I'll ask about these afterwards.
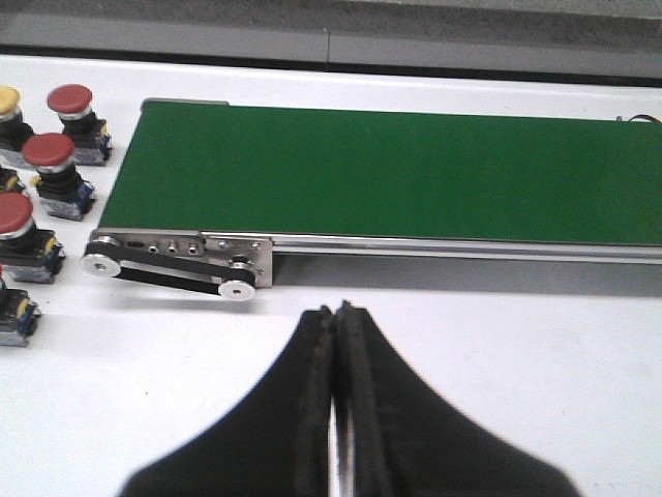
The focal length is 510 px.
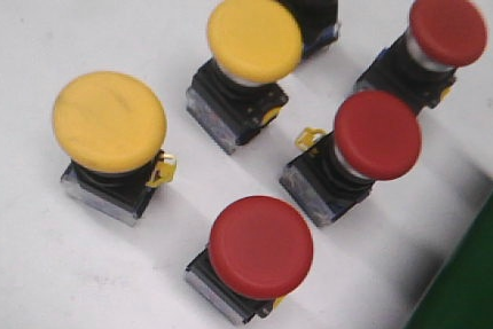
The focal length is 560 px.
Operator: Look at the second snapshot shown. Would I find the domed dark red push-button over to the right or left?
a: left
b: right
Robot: b
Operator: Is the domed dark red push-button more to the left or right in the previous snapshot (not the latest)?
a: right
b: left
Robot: b
